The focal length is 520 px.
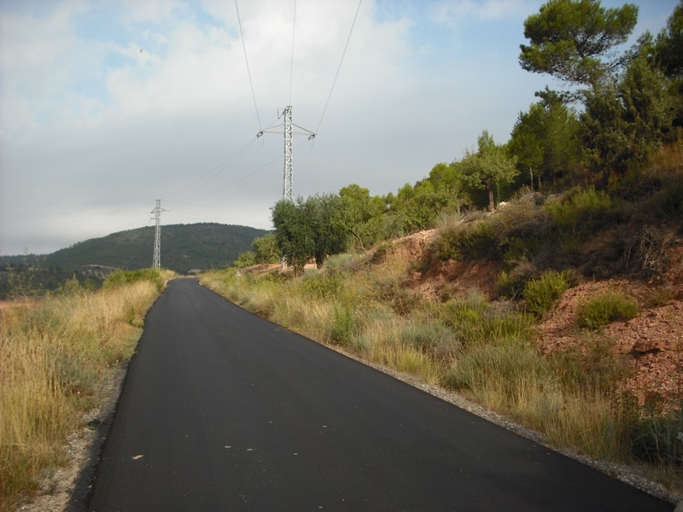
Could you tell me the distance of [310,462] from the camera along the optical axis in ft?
17.5

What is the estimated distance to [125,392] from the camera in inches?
351

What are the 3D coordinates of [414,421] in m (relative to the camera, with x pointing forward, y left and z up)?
(6.73, -0.95, -2.16)

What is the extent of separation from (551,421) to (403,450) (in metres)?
2.14

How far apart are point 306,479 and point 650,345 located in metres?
6.66

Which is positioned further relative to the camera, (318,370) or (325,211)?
(325,211)

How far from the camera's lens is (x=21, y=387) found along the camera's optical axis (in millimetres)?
6750

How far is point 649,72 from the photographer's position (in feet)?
56.9

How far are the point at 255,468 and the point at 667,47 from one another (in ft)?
88.9

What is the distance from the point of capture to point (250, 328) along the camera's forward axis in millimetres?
17625

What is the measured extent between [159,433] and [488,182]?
1159 inches

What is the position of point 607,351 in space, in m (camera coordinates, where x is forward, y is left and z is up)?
(8.79, -4.51, -1.61)

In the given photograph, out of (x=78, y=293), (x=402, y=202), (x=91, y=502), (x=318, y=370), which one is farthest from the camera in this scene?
(x=402, y=202)

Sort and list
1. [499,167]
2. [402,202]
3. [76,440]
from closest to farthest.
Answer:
[76,440] → [499,167] → [402,202]

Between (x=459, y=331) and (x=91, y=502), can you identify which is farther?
(x=459, y=331)

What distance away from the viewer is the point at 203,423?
22.3 ft

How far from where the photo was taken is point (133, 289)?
32.2m

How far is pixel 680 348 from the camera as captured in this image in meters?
8.15

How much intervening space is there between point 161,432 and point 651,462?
18.4ft

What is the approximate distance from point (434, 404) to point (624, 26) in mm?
30628

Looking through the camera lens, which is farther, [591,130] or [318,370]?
[591,130]

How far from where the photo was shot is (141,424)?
273 inches

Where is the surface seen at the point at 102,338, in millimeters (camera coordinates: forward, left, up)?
(13820, 6381, -2195)
